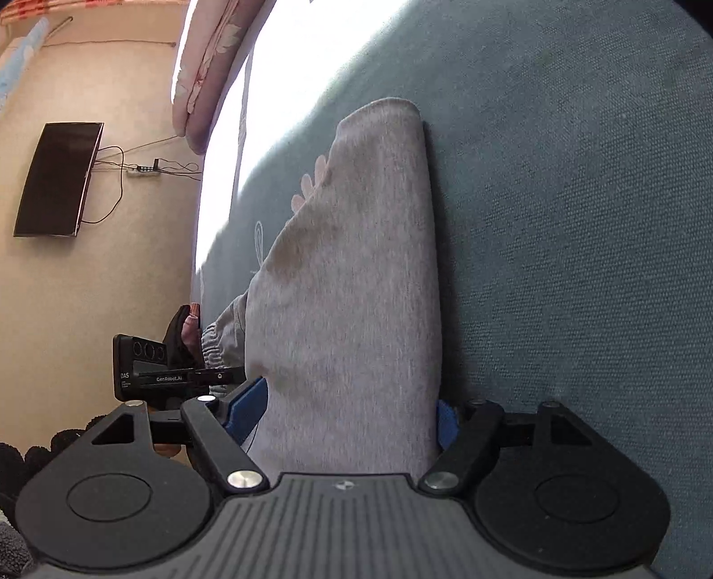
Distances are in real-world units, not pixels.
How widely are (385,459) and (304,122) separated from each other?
0.291 meters

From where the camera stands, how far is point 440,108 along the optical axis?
143mm

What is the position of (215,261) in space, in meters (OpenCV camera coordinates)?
(-0.302, -0.062, 0.672)

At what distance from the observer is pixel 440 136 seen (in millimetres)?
143

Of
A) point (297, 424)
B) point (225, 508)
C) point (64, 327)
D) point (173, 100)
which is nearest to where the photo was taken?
point (225, 508)

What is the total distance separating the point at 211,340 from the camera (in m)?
0.378

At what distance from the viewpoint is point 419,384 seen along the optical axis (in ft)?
0.422

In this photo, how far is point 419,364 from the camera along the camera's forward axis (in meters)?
0.130

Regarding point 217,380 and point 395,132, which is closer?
point 395,132

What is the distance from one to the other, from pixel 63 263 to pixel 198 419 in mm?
2022

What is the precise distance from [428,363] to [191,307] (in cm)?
97.7

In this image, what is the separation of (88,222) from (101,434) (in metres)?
2.046

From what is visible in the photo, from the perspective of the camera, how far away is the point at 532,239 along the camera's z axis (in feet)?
0.343

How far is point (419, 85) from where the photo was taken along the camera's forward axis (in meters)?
0.157

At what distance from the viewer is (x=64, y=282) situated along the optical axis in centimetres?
131.5

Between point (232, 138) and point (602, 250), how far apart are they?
27.27 inches

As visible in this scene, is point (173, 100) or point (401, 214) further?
point (173, 100)

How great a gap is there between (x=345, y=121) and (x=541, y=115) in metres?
0.120

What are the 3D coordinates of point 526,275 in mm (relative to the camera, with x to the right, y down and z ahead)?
(60, -6, 107)

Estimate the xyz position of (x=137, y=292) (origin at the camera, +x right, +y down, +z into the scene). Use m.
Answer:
(-1.222, 0.005, 1.579)

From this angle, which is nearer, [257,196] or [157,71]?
[257,196]

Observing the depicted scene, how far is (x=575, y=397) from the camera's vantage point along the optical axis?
0.087 meters

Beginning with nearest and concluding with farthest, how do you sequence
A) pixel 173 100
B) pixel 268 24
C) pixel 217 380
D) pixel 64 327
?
pixel 217 380
pixel 268 24
pixel 173 100
pixel 64 327
